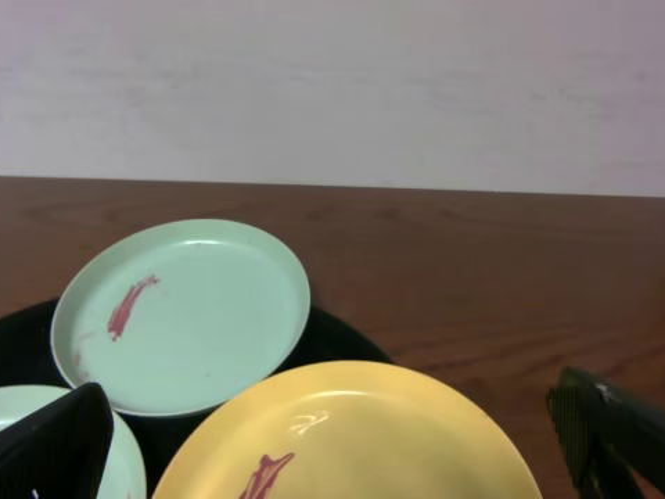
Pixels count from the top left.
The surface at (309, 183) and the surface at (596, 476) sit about 22.1 inches from each other.
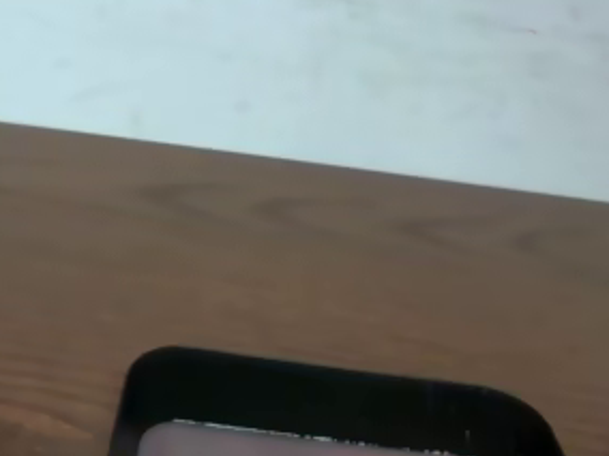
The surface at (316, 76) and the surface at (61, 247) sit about 10.4 inches from each other.
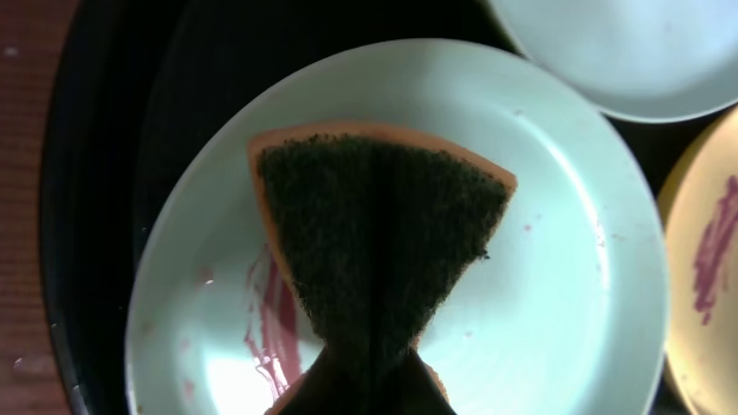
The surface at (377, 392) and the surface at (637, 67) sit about 6.3 inches from each other.
